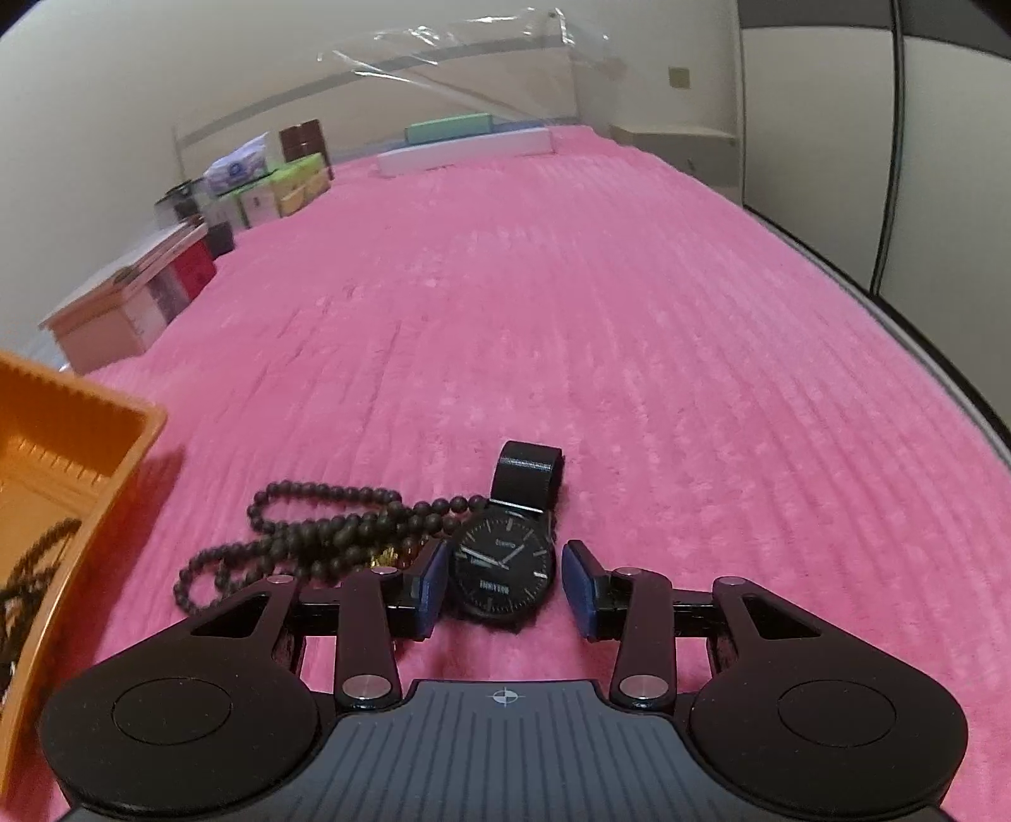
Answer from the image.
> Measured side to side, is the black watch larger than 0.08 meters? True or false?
false
